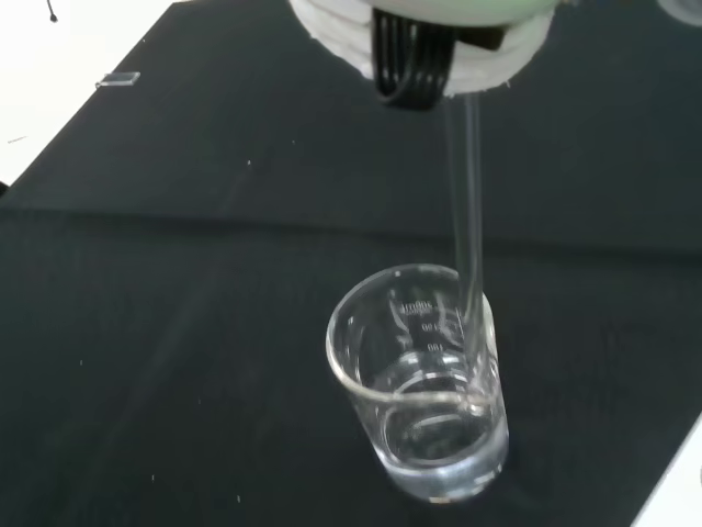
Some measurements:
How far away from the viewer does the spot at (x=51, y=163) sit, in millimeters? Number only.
600
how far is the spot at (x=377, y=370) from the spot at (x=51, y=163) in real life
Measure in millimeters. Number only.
423
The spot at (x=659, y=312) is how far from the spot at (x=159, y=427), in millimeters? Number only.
281
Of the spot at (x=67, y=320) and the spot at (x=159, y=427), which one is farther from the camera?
spot at (x=67, y=320)
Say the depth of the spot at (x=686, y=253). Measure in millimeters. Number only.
378
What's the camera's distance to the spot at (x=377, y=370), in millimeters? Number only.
315
